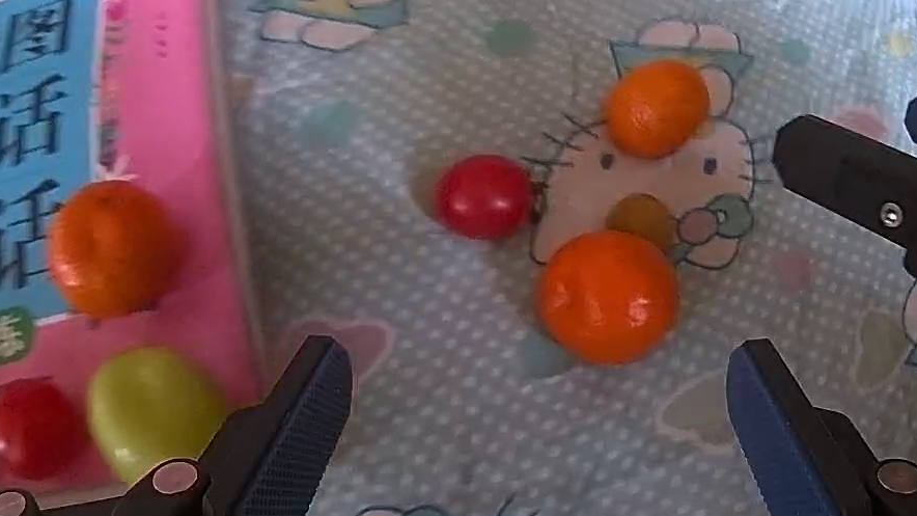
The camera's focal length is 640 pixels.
Sorting by position in the frame with the lowest in the image listed first, which of the red tomato at [485, 196] or the green fruit at [157, 408] comes first? Answer: the green fruit
To make the red tomato at [485, 196] bump the green fruit at [157, 408] by a sideways shove, should the shove go rightward or leftward, as the camera sees it? Answer: leftward
To push the green fruit at [157, 408] aside, should the gripper travel along the right or left part of the frame? Answer: left
With y measured downward from the top of the image, whose center has the higher y number, the red tomato at [485, 196] or the green fruit at [157, 408]? Answer: the green fruit
